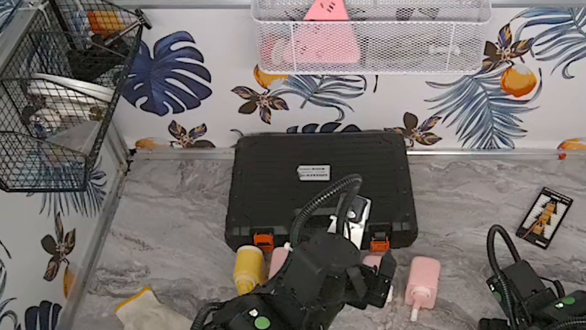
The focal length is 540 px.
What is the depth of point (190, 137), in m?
1.269
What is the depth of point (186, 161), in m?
1.235
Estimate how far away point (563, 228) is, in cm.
111.2
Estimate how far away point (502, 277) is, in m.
0.733
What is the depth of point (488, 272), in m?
1.046
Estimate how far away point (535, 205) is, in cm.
113.2
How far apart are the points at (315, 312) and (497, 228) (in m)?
0.332
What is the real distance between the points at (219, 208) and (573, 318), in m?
0.764
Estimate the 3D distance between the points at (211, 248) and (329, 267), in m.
0.595
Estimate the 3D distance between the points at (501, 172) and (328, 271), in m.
0.775
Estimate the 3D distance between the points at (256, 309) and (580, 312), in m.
0.374
